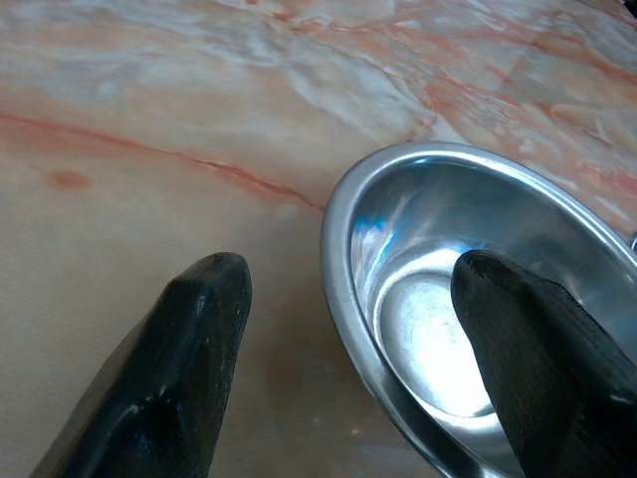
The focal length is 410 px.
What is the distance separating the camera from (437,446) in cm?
7.6

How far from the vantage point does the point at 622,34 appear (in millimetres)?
528

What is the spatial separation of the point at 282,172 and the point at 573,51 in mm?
406

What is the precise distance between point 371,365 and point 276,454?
0.046m

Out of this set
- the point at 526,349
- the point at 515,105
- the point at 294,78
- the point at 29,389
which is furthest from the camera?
the point at 515,105

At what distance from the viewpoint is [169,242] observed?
14.1 centimetres

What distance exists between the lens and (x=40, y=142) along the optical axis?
0.152 metres

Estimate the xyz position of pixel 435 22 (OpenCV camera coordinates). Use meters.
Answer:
(0.098, -0.189, 0.350)

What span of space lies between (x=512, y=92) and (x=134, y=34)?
26.2cm

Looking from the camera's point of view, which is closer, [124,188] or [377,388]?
[377,388]

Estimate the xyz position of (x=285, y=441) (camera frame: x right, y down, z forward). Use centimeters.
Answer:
(-1.0, 5.6, 11.1)

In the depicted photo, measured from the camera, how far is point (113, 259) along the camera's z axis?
131mm

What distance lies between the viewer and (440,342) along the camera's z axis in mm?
148

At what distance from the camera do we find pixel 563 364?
62 mm

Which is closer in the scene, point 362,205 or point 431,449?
point 431,449

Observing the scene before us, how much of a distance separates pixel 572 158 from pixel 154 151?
261 mm

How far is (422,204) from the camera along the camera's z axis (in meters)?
0.150

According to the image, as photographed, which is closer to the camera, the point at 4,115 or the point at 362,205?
the point at 362,205

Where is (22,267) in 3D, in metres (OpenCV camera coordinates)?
(-0.091, 0.009, 0.121)

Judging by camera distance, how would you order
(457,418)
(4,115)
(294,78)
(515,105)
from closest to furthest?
(457,418) → (4,115) → (294,78) → (515,105)

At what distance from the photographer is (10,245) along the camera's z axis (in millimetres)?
124

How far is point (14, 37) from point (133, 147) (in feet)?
0.282

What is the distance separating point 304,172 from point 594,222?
0.117 m
